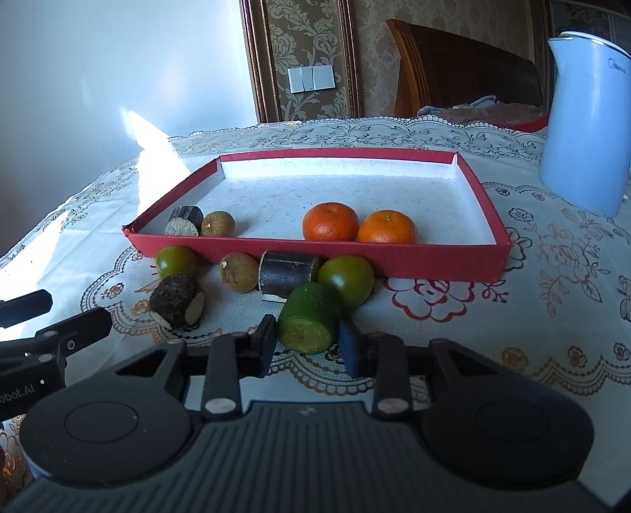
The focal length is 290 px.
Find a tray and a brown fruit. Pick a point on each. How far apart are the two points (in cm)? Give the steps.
Tray: pixel (268, 191), depth ≈ 33.7 cm
Brown fruit: pixel (217, 223), depth ≈ 24.4 cm
Gap across the image ≈ 5.5 cm
Depth gap = 33.7 - 24.4 = 9.3 cm
Straight-line distance = √(gap across the image² + depth gap²) = √(5.5² + 9.3²) = 10.8 cm
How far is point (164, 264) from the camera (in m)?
0.20
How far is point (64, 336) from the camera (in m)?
0.11
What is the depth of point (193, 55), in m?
0.72
